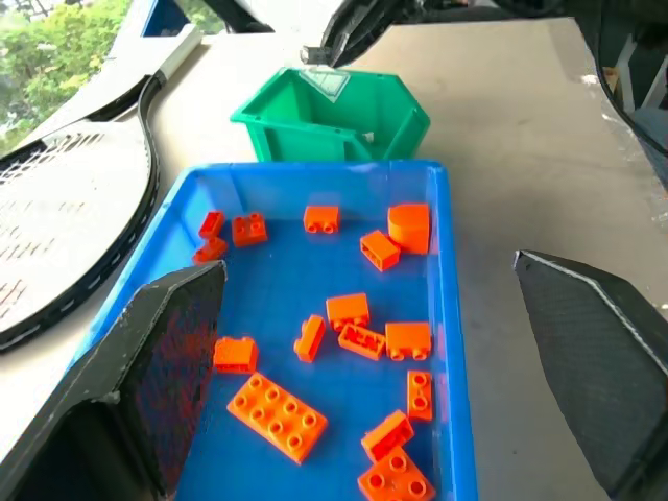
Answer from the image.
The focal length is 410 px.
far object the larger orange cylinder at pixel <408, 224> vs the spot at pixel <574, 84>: spot at pixel <574, 84>
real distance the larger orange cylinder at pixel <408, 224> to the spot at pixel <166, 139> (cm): 35.6
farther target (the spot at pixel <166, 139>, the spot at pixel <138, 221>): spot at pixel <166, 139>
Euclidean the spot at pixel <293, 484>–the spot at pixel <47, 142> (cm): 53.2
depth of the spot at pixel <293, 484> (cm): 23.6
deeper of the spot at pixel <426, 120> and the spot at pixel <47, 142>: spot at pixel <47, 142>
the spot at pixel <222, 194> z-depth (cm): 37.2
